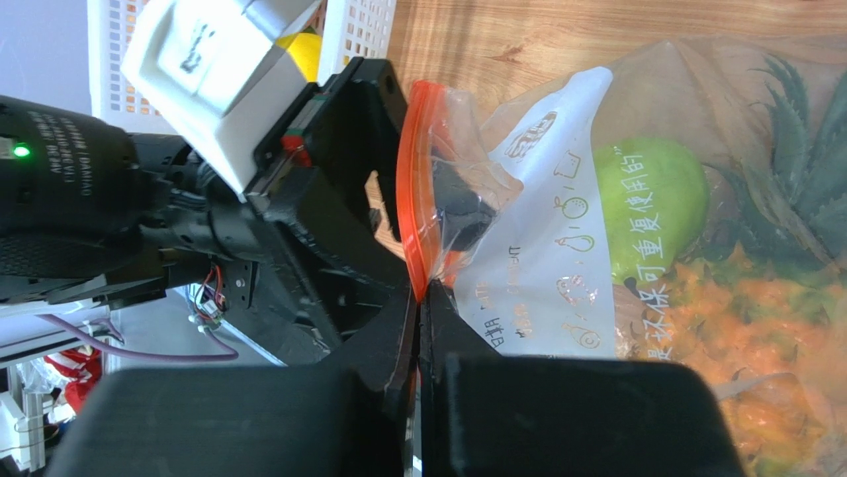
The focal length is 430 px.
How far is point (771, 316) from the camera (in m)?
0.237
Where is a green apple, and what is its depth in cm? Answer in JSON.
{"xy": [651, 209], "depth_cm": 24.5}
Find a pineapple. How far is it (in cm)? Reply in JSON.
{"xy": [765, 328], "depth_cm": 23.8}
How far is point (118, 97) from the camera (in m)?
0.460
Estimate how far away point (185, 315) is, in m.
0.618
